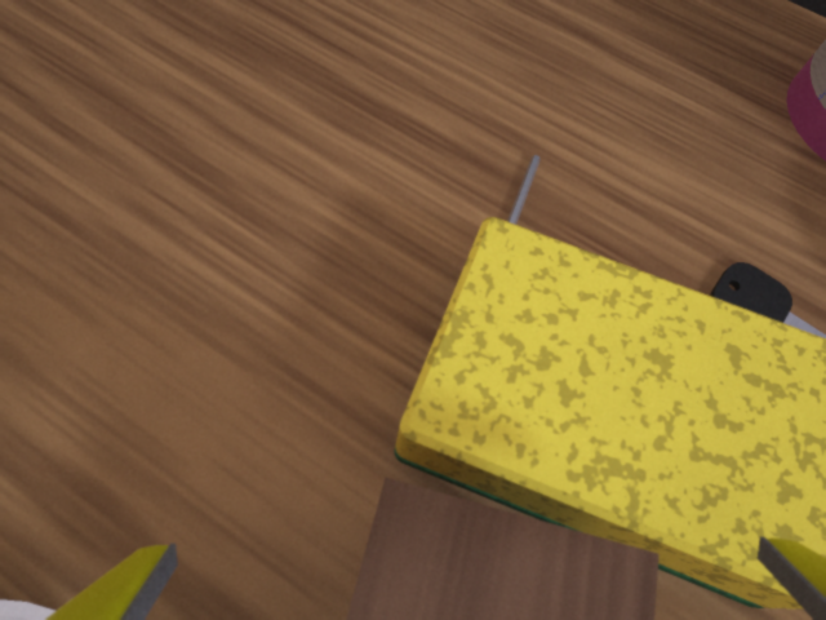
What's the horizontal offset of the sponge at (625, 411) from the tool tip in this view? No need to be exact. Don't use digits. right four centimetres
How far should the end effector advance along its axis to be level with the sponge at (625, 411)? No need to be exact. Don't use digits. four centimetres
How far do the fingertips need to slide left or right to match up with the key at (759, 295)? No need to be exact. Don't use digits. right eleven centimetres
